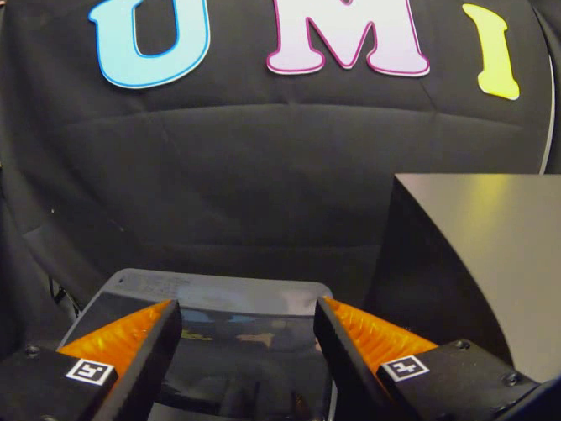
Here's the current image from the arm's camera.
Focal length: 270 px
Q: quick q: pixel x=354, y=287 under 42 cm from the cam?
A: no
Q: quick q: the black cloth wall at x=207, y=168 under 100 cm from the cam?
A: yes
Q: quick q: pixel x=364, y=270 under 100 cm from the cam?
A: yes
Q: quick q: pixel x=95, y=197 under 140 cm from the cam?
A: yes
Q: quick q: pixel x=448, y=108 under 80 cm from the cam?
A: yes
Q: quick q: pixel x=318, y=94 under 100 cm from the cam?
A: yes
